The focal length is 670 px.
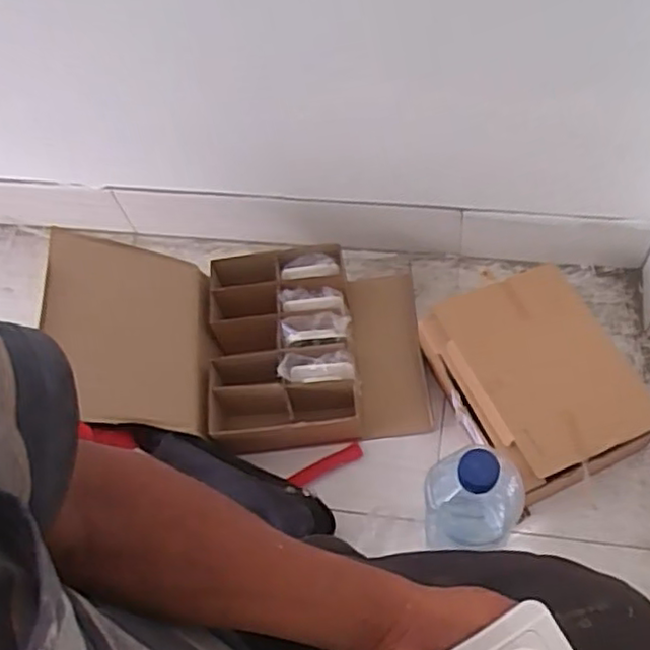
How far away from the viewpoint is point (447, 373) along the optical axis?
2.705 ft

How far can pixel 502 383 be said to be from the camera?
768mm

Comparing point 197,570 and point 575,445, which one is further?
point 575,445

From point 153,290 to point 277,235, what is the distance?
24.9cm

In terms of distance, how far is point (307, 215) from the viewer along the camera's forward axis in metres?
0.994

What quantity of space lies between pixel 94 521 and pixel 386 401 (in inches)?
26.21

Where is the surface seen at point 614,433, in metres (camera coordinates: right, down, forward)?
(0.327, 0.123, 0.734)

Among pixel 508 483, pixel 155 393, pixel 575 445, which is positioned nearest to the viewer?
pixel 508 483

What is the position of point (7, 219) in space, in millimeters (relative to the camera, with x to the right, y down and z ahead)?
(-506, -166, 1132)

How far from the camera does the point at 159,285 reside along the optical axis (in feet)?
2.861

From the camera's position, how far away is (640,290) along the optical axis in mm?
934

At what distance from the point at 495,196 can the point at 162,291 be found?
44.8 centimetres

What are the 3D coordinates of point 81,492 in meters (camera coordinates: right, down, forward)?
(-0.133, 0.092, 0.374)

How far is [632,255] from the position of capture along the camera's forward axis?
0.928 metres

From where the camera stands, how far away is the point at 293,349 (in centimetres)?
87.0

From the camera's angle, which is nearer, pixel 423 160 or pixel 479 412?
pixel 479 412

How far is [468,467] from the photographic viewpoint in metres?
0.518

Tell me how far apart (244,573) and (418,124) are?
1.892 feet

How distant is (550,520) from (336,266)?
0.434 meters

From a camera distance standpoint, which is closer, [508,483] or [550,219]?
[508,483]

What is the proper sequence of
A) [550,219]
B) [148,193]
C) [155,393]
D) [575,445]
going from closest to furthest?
[575,445]
[155,393]
[550,219]
[148,193]

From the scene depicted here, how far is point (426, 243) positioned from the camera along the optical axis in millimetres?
993

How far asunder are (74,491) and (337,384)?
1.636ft
